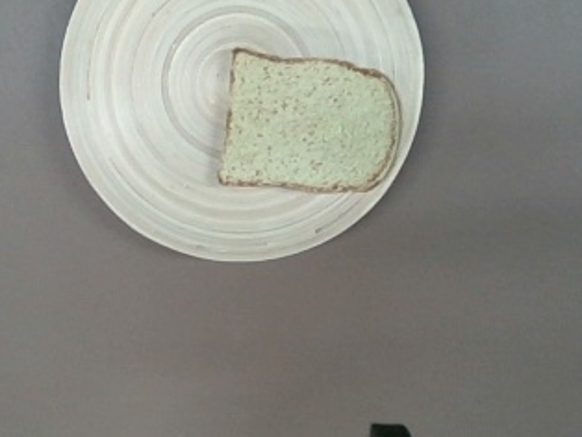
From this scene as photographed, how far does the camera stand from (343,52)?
0.616m

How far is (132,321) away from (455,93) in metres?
0.361

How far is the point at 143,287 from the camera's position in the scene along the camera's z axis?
66.9 centimetres

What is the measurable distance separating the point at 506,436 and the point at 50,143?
51.5cm

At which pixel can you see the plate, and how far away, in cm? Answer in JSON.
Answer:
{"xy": [152, 95], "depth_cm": 61.9}

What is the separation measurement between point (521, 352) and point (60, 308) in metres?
0.437

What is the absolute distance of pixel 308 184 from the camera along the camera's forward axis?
613 millimetres

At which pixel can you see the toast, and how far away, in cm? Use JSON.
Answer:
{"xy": [310, 123], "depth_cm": 60.6}

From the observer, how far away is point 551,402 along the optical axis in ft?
2.364

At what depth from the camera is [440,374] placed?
0.707 meters

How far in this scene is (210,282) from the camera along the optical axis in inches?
26.51

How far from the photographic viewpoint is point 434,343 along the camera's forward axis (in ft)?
2.296

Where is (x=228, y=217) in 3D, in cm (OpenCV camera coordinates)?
(-5.6, -0.1, 63.6)

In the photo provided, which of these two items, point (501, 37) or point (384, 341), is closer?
point (501, 37)

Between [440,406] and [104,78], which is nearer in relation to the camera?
[104,78]

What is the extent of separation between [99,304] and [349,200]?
253mm

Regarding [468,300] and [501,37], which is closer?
[501,37]

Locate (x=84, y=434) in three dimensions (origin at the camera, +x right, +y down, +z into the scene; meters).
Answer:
(-0.204, 0.213, 0.693)

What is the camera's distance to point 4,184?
2.089 feet
